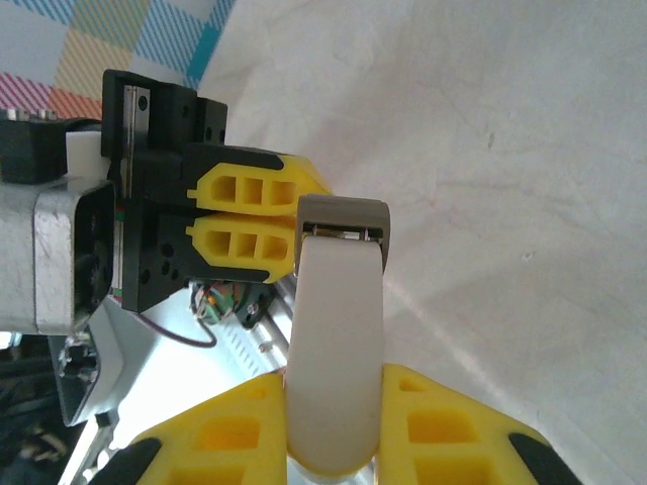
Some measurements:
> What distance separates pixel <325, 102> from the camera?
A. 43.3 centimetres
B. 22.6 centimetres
A. 43.3 centimetres
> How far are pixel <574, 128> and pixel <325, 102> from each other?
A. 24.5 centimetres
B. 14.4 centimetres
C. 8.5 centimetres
A. 24.5 centimetres
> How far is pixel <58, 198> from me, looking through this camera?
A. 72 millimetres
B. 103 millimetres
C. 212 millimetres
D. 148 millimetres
B. 103 millimetres
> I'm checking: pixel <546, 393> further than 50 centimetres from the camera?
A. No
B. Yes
A. No
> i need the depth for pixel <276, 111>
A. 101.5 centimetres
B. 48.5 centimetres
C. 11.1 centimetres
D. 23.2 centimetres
B. 48.5 centimetres
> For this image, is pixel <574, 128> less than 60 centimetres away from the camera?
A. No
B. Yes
B. Yes
